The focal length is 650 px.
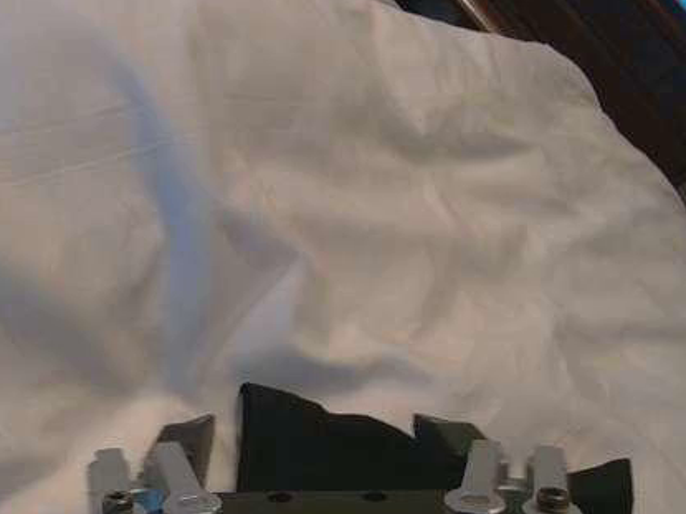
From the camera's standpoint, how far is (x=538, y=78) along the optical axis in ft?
3.482

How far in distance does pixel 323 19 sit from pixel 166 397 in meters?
0.251

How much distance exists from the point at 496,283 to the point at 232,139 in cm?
24.4

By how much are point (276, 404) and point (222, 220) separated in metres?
0.067

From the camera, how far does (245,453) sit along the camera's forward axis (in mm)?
209

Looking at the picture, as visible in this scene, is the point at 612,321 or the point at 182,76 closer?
the point at 182,76

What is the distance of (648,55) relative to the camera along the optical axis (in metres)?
2.649

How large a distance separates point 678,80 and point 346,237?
273.0cm

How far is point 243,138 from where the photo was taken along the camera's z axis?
25.5cm

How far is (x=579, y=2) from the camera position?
2.699 meters

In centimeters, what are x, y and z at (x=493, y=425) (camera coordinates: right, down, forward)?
(6.6, 7.5, 29.5)

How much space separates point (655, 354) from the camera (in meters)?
0.572

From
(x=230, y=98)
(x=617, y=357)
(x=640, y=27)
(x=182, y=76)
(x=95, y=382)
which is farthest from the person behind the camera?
(x=640, y=27)

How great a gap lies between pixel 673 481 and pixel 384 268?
0.240m

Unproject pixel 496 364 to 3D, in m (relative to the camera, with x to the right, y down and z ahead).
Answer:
(0.075, 0.053, 0.328)

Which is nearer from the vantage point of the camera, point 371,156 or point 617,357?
point 371,156

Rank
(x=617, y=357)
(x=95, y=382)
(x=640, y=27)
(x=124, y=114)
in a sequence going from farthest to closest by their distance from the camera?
(x=640, y=27), (x=617, y=357), (x=124, y=114), (x=95, y=382)

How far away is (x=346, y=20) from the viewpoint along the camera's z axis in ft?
1.377

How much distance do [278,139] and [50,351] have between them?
5.67 inches

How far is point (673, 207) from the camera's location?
3.928ft

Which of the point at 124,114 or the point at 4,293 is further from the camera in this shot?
the point at 124,114

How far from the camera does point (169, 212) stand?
213mm

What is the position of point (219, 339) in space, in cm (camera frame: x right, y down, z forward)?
(-4.3, 2.8, 22.0)
